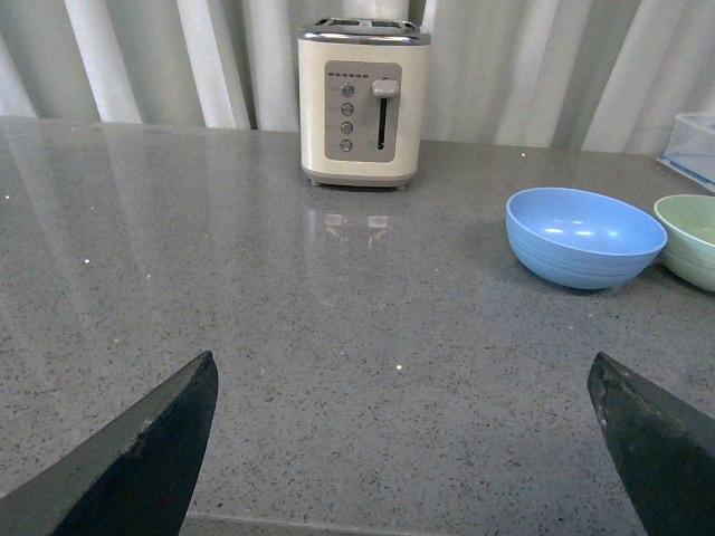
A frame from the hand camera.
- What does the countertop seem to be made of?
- It seems to be made of polished, speckled stone.
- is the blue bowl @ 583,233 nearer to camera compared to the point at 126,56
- Yes
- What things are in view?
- A toaster, two bowls, a clear container, a countertop, a curtain and gripper fingers.
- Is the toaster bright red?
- No, it's cream and silver.
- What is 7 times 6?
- It's 42.
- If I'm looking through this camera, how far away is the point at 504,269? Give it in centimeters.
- 42 centimetres
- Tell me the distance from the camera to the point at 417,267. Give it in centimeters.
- 42 centimetres
